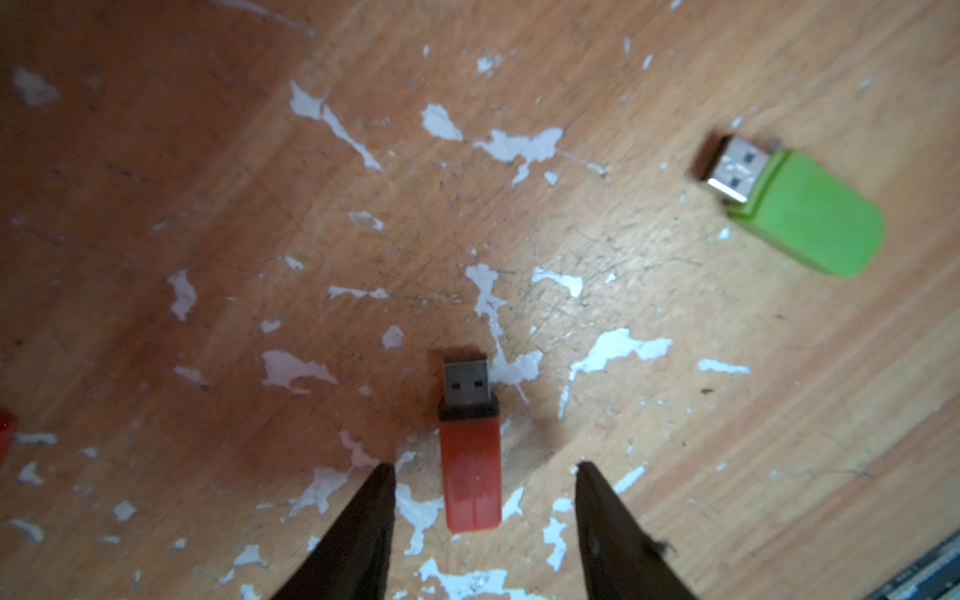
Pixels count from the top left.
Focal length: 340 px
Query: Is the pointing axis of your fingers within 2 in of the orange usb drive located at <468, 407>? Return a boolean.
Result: True
